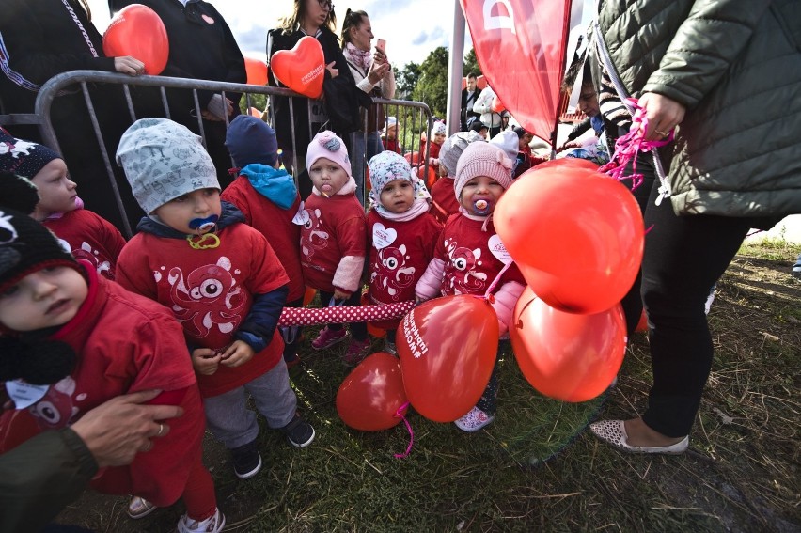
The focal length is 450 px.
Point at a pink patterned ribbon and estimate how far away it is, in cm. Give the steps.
Location: (343, 314)
Edge pixels: (278, 320), (414, 305)
Size in the image = √((414 − 278)² + (320 − 305)²) = 137 px
Physical size ≈ 42.1 cm
Distance = focal length × physical size ÷ size in the image = 450 × 42.1 ÷ 137 = 138.3 cm
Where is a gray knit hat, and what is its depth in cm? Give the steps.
Location: (164, 162)
Edge pixels: (119, 141), (219, 187)
Size in the image = √((219 − 119)² + (187 − 141)²) = 110 px
Physical size ≈ 22.6 cm
Distance = focal length × physical size ÷ size in the image = 450 × 22.6 ÷ 110 = 92.5 cm
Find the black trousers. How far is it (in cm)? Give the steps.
Location: (682, 306)
Edge pixels: (668, 436), (691, 216)
Size in the image = √((691 − 668)² + (436 − 216)²) = 221 px
Physical size ≈ 49.0 cm
Distance = focal length × physical size ÷ size in the image = 450 × 49.0 ÷ 221 = 99.8 cm
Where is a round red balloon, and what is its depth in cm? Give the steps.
Location: (572, 237)
Edge pixels: (517, 179), (626, 291)
Size in the image = √((626 − 517)² + (291 − 179)²) = 156 px
Physical size ≈ 26.1 cm
Distance = focal length × physical size ÷ size in the image = 450 × 26.1 ÷ 156 = 75.3 cm
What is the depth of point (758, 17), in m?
0.747
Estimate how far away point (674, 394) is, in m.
1.076
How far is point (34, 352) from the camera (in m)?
0.725
